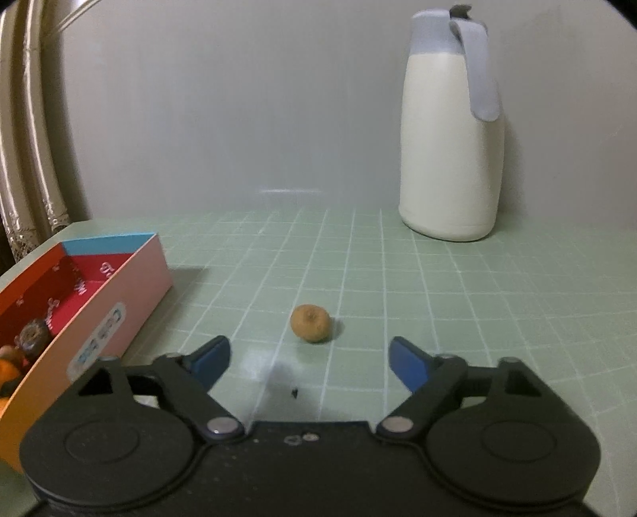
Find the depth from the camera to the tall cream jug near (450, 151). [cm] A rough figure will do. 26 centimetres
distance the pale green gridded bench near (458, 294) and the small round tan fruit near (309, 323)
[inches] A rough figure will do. 5 inches
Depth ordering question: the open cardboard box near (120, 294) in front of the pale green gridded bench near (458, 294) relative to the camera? yes
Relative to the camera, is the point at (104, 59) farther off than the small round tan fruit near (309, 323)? yes
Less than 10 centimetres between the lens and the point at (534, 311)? no
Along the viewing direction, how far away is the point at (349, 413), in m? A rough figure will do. 0.15 metres
